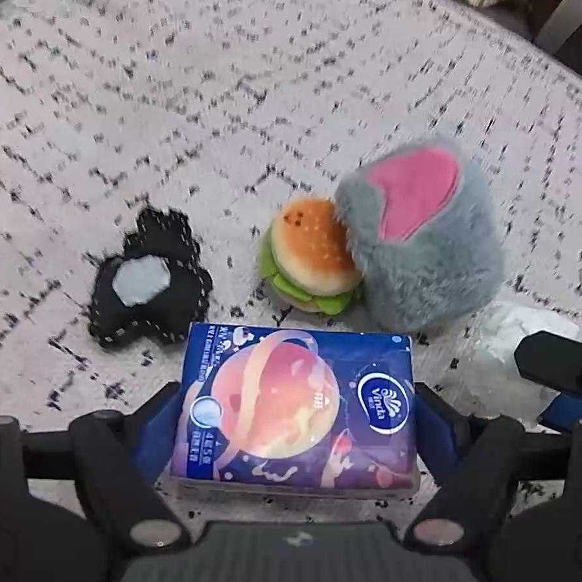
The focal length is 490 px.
If the pink ear and the plush hamburger swapped places, which way would the pink ear have to move across the image, right or left? left
If a strip of tape covers one side edge of the picture far enough to hide the pink ear but not the plush hamburger, which edge is it on: left or right? right
